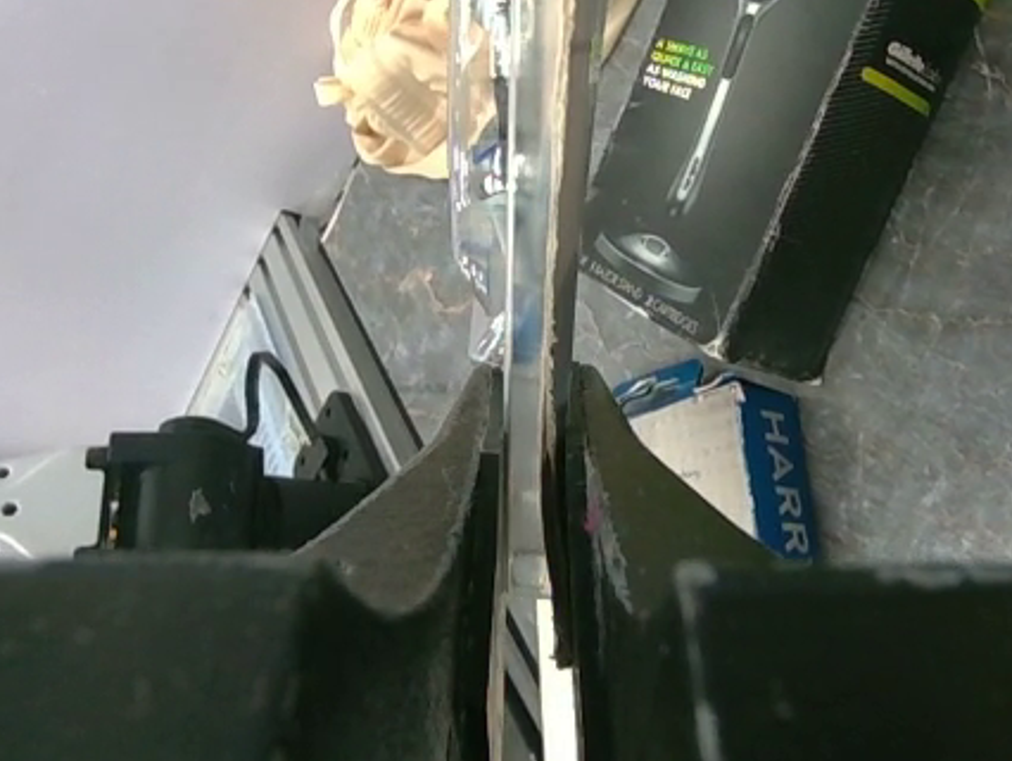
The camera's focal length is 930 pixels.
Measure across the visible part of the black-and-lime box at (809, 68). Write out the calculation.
Real span ≈ 10.7 cm
Edge pixels: (668, 4), (930, 123)
Apparent span = √((930 - 668)² + (123 - 4)²) = 288 px
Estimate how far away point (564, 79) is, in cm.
10.4
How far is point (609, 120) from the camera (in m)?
0.452
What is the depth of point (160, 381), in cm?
77.1
